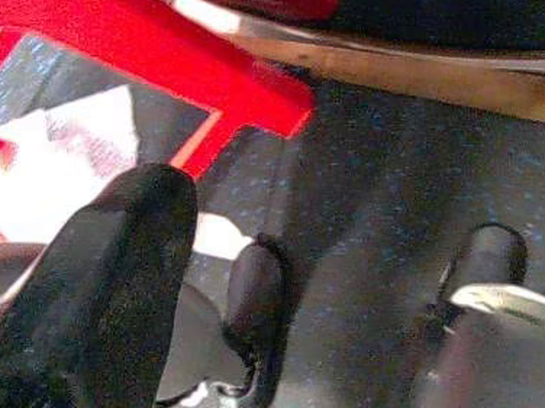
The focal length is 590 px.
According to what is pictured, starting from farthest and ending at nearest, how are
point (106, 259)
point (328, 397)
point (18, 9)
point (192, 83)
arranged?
1. point (328, 397)
2. point (192, 83)
3. point (18, 9)
4. point (106, 259)

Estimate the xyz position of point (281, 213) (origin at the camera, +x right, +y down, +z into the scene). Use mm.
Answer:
(13, 10, 682)

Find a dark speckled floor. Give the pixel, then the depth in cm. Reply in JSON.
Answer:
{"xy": [416, 167], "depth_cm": 63.2}

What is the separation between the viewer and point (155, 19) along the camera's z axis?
0.436 m

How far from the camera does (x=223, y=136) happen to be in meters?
0.591

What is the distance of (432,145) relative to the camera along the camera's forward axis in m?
0.627

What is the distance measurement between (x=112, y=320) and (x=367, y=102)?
0.608m

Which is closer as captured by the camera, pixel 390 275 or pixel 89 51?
pixel 89 51

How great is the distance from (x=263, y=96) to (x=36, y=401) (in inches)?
21.52

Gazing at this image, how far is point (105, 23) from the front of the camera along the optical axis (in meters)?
0.395

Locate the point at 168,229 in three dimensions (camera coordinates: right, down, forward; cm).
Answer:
(-1.4, 0.3, 8.5)

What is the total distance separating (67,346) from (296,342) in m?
0.631

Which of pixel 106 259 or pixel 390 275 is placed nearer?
pixel 106 259

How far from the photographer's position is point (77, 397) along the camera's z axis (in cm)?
6.4

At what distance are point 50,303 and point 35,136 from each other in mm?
916

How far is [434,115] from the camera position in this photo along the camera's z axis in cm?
62.6

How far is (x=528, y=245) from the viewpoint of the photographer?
0.593 meters

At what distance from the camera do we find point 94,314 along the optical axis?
0.064 metres
